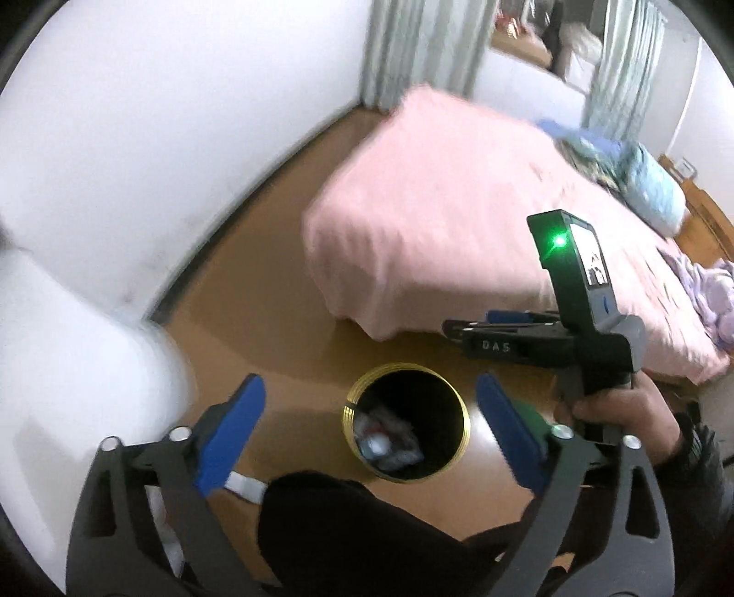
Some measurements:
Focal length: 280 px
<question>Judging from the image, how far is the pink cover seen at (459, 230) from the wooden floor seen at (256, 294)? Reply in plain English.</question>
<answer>~682 mm</answer>
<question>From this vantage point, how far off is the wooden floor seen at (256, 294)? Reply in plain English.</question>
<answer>Maybe 917 mm.</answer>
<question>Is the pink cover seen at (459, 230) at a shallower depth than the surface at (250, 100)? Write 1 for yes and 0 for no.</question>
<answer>1</answer>
